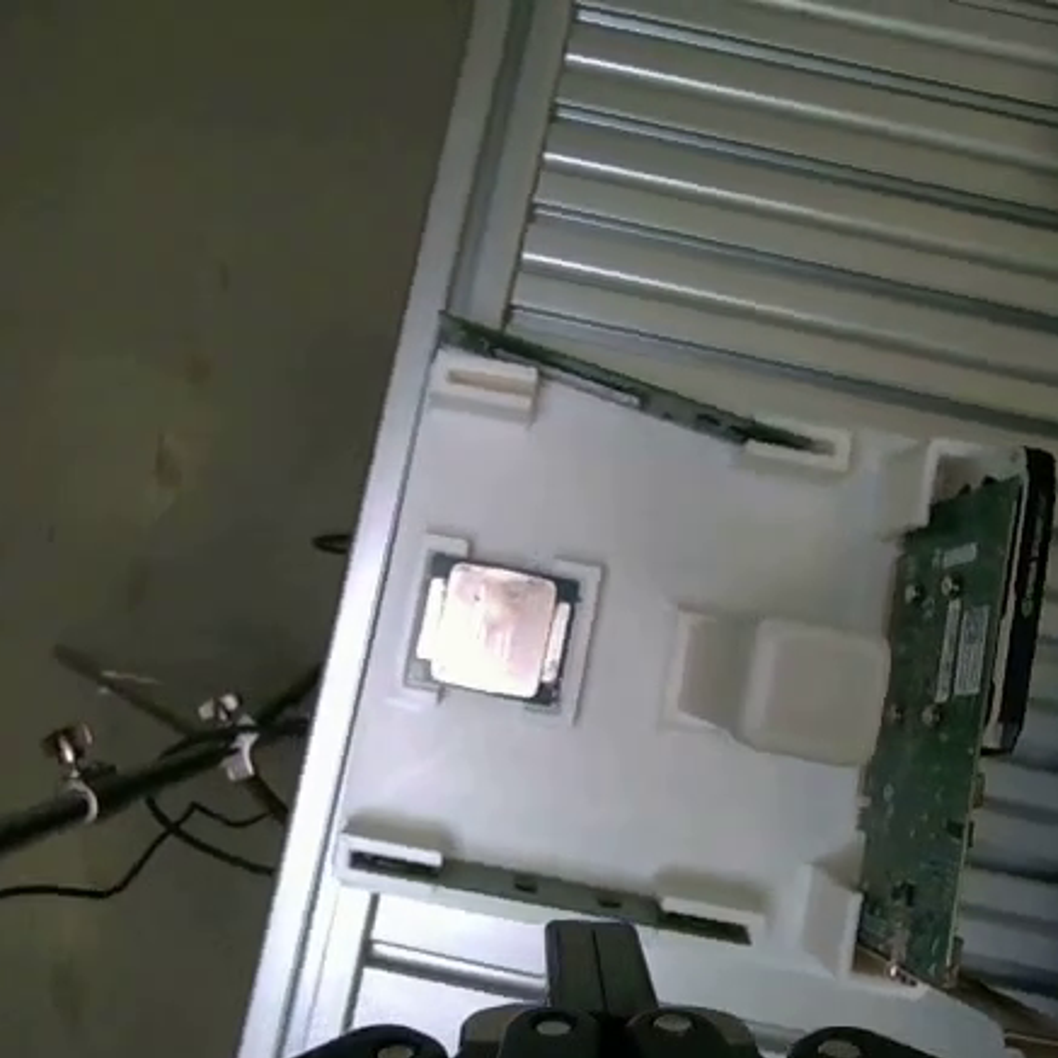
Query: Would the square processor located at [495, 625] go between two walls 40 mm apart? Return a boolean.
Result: False
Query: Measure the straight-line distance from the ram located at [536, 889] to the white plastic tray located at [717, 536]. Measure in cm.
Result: 13.9 cm.
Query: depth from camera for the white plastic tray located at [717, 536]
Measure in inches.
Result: 13.5 in.
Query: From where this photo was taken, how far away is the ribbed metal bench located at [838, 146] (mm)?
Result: 362 mm.
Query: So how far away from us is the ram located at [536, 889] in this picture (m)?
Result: 0.325 m.
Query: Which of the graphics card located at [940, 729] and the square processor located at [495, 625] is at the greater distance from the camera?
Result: The square processor.
